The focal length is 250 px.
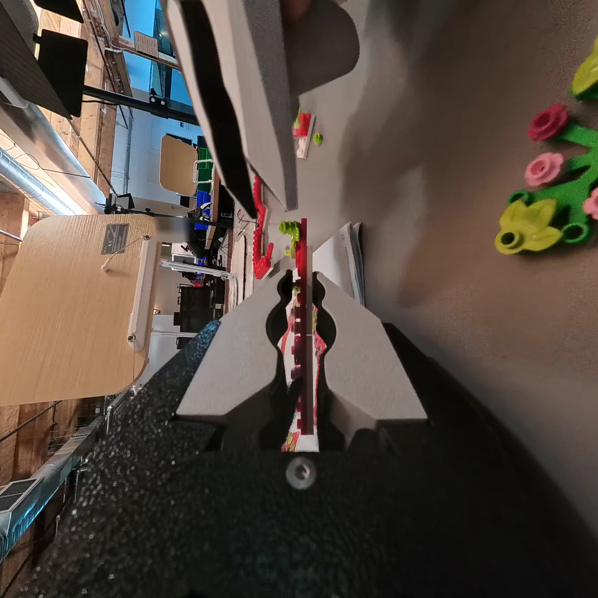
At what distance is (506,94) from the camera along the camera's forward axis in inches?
3.05

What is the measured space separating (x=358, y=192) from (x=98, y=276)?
49.1 centimetres

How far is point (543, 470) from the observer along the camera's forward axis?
0.065 metres

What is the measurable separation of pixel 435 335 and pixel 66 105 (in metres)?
0.743

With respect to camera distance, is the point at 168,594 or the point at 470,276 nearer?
the point at 168,594

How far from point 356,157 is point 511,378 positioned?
13.6cm

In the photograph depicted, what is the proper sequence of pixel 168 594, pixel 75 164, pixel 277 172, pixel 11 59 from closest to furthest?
pixel 168 594 < pixel 277 172 < pixel 11 59 < pixel 75 164

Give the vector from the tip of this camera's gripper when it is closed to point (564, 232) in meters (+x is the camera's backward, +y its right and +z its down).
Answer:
(0.092, 0.063, -0.001)

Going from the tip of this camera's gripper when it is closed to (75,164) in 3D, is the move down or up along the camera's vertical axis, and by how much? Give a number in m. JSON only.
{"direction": "up", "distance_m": 1.855}

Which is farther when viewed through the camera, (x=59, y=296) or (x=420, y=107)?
(x=59, y=296)

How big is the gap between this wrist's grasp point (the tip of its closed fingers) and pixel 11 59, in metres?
0.604

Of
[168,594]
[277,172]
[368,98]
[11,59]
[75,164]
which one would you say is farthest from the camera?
[75,164]

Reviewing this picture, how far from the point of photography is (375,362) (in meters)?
0.079

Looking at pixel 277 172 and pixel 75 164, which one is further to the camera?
pixel 75 164

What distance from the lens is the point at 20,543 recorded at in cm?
398.2

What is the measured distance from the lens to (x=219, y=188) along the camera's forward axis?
5.813ft

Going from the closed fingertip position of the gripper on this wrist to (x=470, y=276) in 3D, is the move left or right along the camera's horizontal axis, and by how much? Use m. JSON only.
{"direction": "right", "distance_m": 0.058}

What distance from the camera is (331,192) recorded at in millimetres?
176

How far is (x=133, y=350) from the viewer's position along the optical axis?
39.7 centimetres

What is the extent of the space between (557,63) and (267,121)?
0.082 meters

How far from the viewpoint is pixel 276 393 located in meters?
0.071

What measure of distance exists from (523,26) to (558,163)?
5.0 centimetres

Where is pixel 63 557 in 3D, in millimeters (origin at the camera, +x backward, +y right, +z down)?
(-42, -40, 44)

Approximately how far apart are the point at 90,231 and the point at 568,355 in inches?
25.20

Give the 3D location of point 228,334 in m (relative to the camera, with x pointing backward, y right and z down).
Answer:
(-0.089, -0.025, 0.013)

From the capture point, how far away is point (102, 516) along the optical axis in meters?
0.047

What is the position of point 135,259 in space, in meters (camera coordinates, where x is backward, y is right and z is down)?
(-0.462, -0.302, -0.073)
